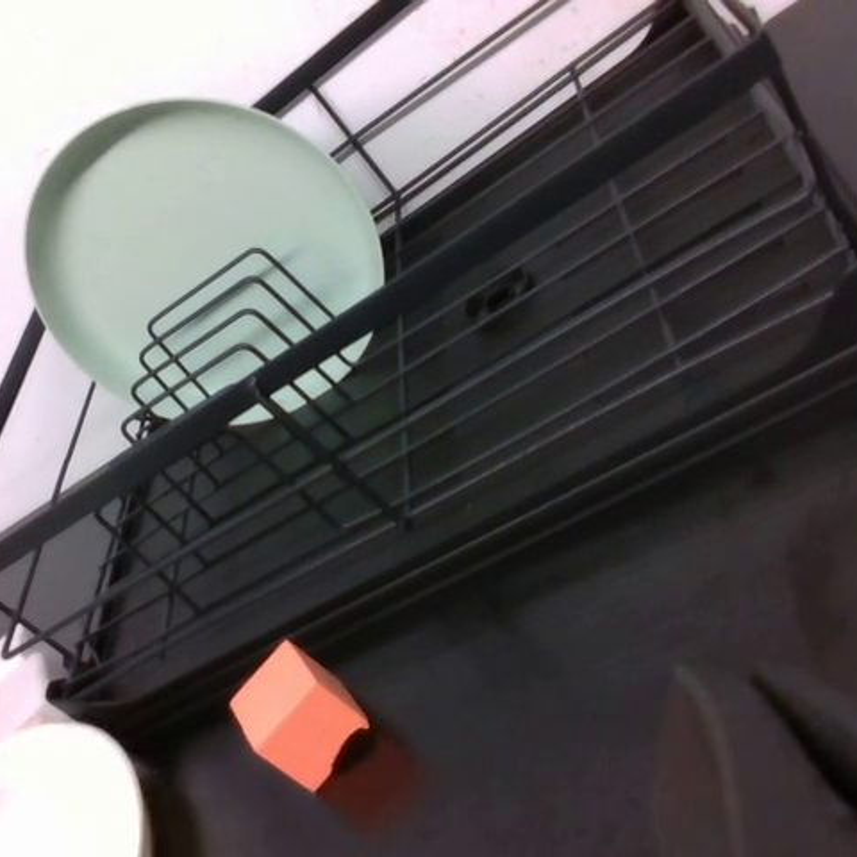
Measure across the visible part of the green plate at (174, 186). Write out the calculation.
Physical size ≈ 18.1 cm
Opposite edges: (49, 329), (319, 151)
Apparent size = √((319 - 49)² + (329 - 151)²) = 323 px
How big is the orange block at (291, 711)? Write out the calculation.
Physical size ≈ 4.9 cm
Opposite edges: (250, 678), (339, 750)
Apparent size = √((339 - 250)² + (750 - 678)²) = 114 px
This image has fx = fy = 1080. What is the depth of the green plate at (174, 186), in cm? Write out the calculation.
Depth = focal length · physical size / apparent size = 1080 · 18.1 / 323 = 60.5 cm
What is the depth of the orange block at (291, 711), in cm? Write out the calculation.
Depth = focal length · physical size / apparent size = 1080 · 4.9 / 114 = 46.4 cm
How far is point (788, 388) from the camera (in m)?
0.41
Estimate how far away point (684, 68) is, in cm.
59.8
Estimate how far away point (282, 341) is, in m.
0.62
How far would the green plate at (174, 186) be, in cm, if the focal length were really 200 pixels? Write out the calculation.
Depth = focal length · physical size / apparent size = 200 · 18.1 / 323 = 11.2 cm
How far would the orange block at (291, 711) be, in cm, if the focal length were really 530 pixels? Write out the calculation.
Depth = focal length · physical size / apparent size = 530 · 4.9 / 114 = 22.8 cm
